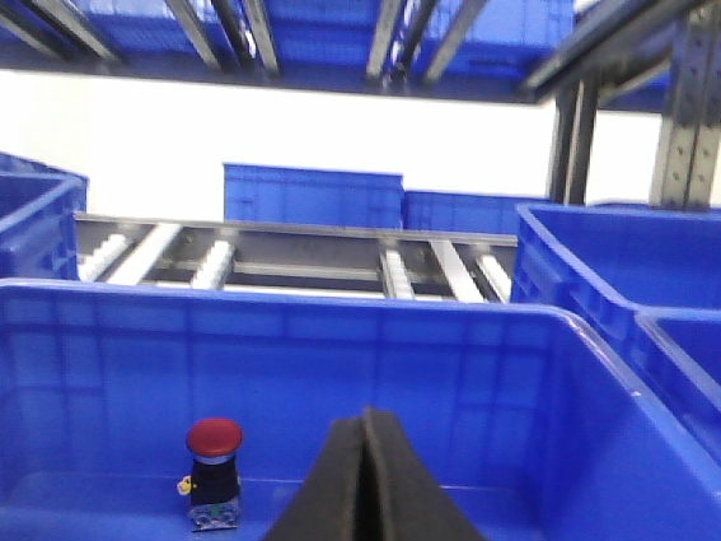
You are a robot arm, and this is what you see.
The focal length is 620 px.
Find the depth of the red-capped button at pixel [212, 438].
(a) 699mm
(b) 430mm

(b) 430mm

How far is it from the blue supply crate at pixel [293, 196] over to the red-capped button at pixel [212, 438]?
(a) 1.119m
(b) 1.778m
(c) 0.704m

(a) 1.119m

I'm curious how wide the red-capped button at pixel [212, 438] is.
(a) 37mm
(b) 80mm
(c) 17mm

(a) 37mm

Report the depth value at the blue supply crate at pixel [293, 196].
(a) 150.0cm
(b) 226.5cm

(a) 150.0cm

